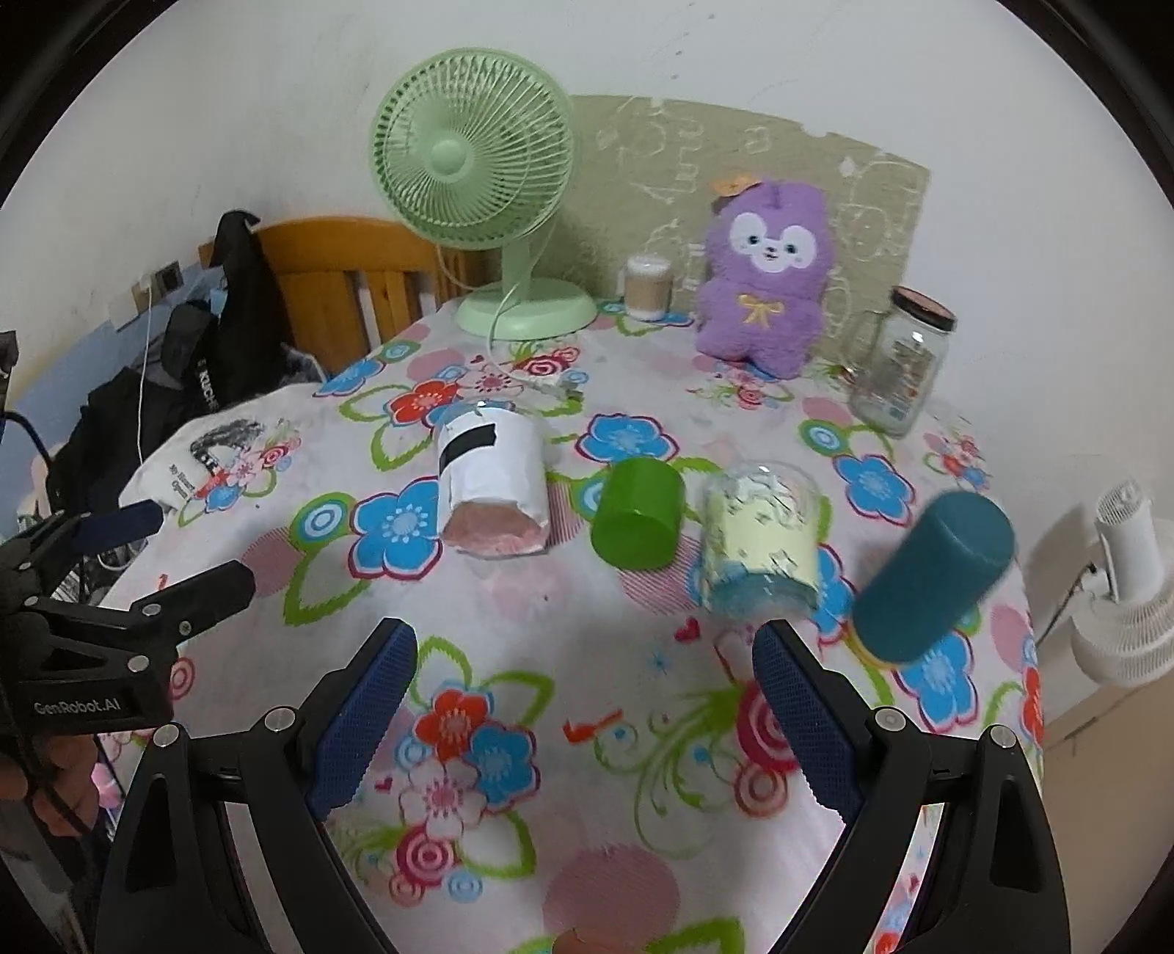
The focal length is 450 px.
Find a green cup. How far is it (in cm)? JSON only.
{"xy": [642, 501], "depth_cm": 23.8}
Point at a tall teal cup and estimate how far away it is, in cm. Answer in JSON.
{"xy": [960, 548], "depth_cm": 15.0}
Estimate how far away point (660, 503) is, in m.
0.240
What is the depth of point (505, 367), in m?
0.430
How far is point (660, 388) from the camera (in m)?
0.410
